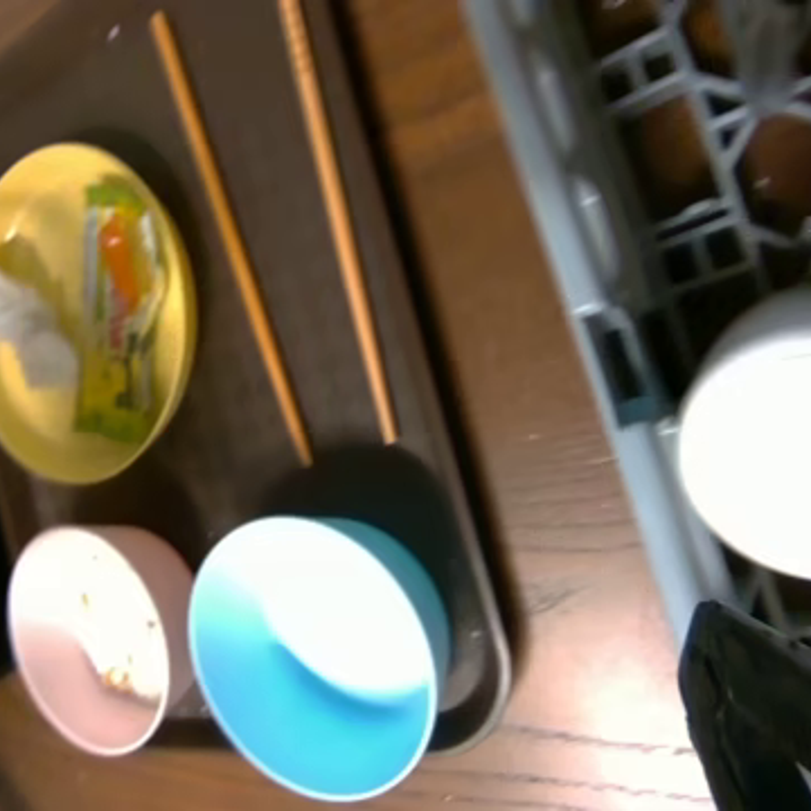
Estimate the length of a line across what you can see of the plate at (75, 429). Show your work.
Real size ≈ 18.4 cm
Opposite edges: (77, 145), (77, 483)
Apparent size = 483 - 145 = 338 px
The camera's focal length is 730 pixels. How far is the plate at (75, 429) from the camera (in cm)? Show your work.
Distance from the camera = focal length × real size / apparent size = 730 × 18.4 / 338 = 39.7 cm
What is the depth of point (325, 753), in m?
0.32
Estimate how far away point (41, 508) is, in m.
0.46
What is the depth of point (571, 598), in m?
0.29
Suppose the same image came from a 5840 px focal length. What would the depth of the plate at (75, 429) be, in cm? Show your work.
Distance from the camera = focal length × real size / apparent size = 5840 × 18.4 / 338 = 317.9 cm
